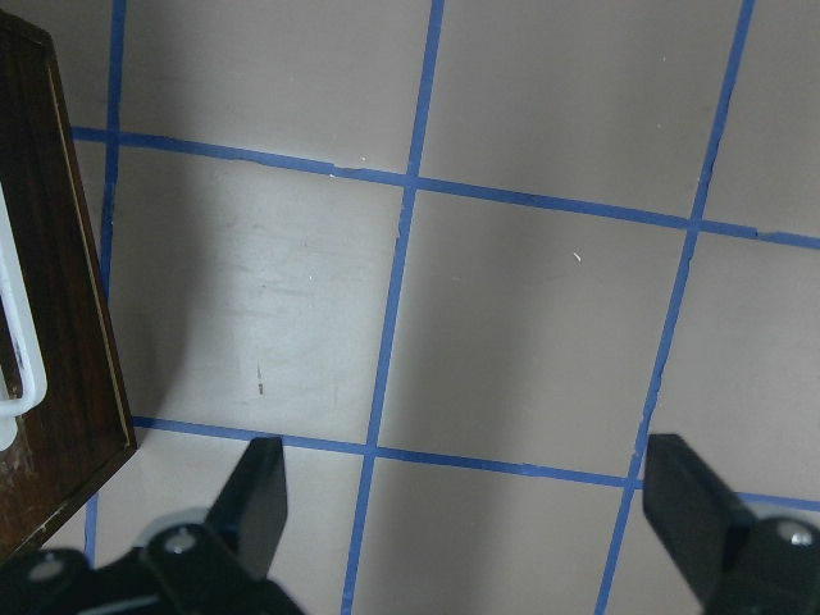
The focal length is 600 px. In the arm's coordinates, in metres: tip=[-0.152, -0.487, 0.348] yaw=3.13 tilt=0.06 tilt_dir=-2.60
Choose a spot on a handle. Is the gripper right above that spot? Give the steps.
Handle: at (13, 288)
Where the gripper would land: (423, 280)
Offset right in the image ≈ -0.228 m
Offset up in the image ≈ 0.020 m
Image right, in the arm's axes = (cos(yaw), sin(yaw)) = (cos(3.13), sin(3.13)) = (-1.000, 0.012)
Image up, in the arm's axes = (-sin(yaw), cos(yaw)) = (-0.012, -1.000)
Move = offset right × image right + offset up × image up = -0.228 × (-1.000, 0.012) + 0.020 × (-0.012, -1.000) = (0.228, -0.023) m
New position = tip + move = (-0.152, -0.487) + (0.228, -0.023) = (0.076, -0.510) m
Distance to move = √(0.228² + (-0.023)²) = 0.229 m
Lined up (within 0.02 m)? 0.229 ≥ 0.02, so no
